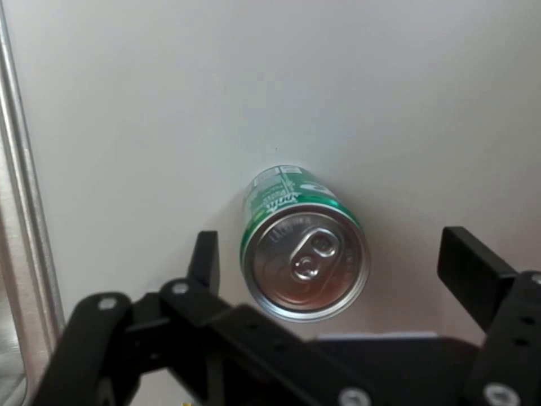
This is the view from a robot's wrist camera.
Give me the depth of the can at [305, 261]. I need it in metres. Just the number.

0.184

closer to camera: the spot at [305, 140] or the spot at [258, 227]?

spot at [258, 227]

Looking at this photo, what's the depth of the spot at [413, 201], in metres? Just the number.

0.274

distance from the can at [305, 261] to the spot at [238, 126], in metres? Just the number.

0.108

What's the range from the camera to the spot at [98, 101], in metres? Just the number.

0.246

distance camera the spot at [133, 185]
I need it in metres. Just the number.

0.260

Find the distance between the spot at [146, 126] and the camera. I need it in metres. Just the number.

0.252

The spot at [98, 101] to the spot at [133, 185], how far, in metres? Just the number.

0.055

